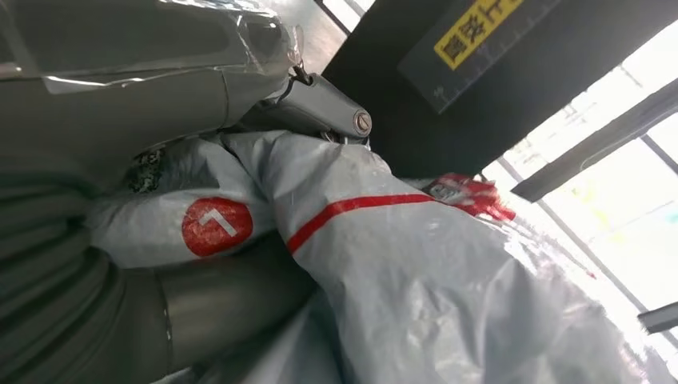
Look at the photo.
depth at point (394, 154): 284 millimeters.
